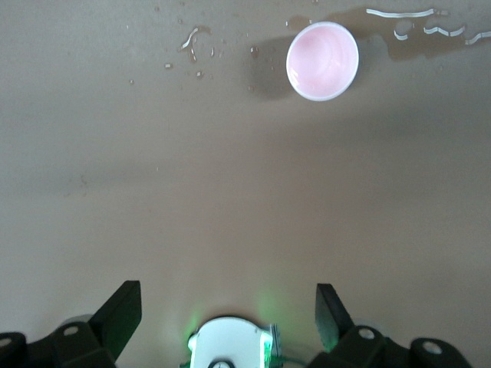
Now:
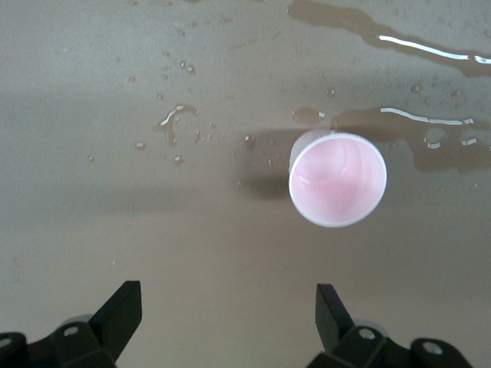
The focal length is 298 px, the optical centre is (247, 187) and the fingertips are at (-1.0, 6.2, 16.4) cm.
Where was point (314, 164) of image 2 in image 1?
[303, 57]
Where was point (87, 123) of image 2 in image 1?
[126, 52]
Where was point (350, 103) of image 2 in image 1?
[332, 7]
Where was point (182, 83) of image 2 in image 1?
[197, 7]
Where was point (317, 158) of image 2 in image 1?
[305, 51]
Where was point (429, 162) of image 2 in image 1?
[400, 52]
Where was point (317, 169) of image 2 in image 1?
[307, 62]
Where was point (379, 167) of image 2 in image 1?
[353, 49]
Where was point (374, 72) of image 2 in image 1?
out of view
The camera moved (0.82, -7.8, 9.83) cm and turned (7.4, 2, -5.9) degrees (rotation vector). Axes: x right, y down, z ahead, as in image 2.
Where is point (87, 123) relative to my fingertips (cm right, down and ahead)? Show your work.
Match in image 1: (126, 52)
Lens distortion: small
Corrected for the turn = (126, 52) rotated by (-7.4, -2, 5.9) degrees = (132, 83)
Parallax in x = 132 - 87 = 45 px
Pixels from centre = 132 - 247 = -115 px
Depth = (focal length * move right - pixels from centre * move ahead) / parallax = (298 * 0.82 - (-115) * 9.83) / 45 = (244.36 - (-1130.45)) / 45 = 1374.81 / 45 = 30.6 cm
Right of the camera ≈ -16.6 cm
Down from the camera ≈ -6.5 cm
Offset = (right, down, depth) - fingertips = (-16.6, -6.5, 30.6) - (-1.0, 6.2, 16.4) = (-15.6, -12.7, 14.2) cm
Would the fingertips close on that exact spot? no
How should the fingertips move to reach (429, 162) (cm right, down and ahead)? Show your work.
Match in image 1: (400, 52)
Lens distortion: small
Corrected for the turn = (400, 52) rotated by (-7.4, -2, 5.9) degrees = (391, 112)
Parallax in y = 112 - 162 = -50 px
Pixels from centre = 112 - 187 = -75 px
Depth = (focal length * move down - pixels from centre * move ahead) / parallax = (298 * (-7.8) - (-75) * 9.83) / (-50) = (-2324.4 - (-737.25)) / (-50) = -1587.15 / (-50) = 31.7 cm
Right of the camera = (x - centre x) * depth / focal length = (429 - 247) * 31.7 / 298 = 19.4 cm
Down from the camera = (y - centre y) * depth / focal length = (162 - 187) * 31.7 / 298 = -2.7 cm
Offset = (right, down, depth) - fingertips = (19.4, -2.7, 31.7) - (-1.0, 6.2, 16.4) = (20.4, -8.9, 15.3) cm
Would the fingertips close on that exact spot? no
